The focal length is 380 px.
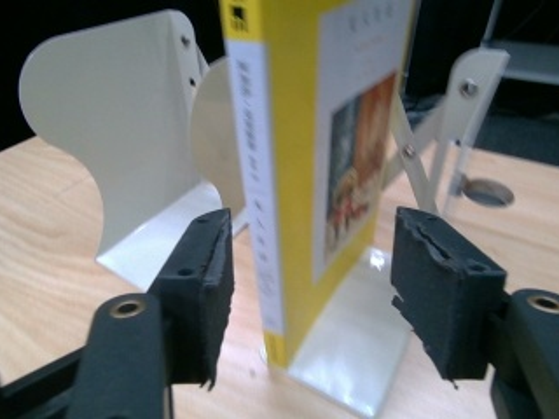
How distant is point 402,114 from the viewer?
255mm

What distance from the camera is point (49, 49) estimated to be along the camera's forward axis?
246 mm

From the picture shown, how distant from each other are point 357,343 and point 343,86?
0.548 feet

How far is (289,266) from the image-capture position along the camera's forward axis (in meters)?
0.196

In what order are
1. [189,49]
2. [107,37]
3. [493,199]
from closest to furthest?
[107,37] → [189,49] → [493,199]

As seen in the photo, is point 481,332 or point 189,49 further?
point 189,49

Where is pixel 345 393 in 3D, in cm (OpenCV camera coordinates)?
(4.0, 11.2, 22.8)

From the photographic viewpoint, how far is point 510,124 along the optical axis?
177.3cm

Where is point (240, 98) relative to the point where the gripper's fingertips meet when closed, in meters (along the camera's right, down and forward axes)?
(-0.024, -0.050, 0.029)

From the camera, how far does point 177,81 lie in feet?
1.129

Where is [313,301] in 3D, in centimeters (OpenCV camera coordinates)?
(2.2, 6.0, 24.8)

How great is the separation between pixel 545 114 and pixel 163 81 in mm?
2049

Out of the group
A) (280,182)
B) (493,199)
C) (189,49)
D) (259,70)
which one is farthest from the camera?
(493,199)

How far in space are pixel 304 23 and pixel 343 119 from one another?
0.062 metres

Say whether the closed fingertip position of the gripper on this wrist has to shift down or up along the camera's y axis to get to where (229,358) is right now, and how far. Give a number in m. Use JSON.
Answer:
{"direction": "down", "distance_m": 0.091}

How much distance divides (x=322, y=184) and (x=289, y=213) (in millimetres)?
31

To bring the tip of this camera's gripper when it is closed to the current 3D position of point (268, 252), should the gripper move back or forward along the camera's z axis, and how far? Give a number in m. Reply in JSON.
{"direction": "forward", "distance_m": 0.072}

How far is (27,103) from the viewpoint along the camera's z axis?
246mm

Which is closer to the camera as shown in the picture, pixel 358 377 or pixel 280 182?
pixel 280 182

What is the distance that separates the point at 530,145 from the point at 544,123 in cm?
26.0

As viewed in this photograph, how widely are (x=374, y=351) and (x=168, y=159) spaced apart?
0.819 ft

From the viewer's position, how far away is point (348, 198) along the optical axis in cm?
23.8

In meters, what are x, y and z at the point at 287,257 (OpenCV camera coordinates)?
(0.004, 0.024, 0.192)

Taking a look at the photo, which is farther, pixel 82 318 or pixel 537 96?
pixel 537 96

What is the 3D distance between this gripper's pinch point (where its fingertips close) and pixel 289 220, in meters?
0.068

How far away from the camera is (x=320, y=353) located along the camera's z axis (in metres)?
0.249

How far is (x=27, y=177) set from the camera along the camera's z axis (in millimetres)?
439
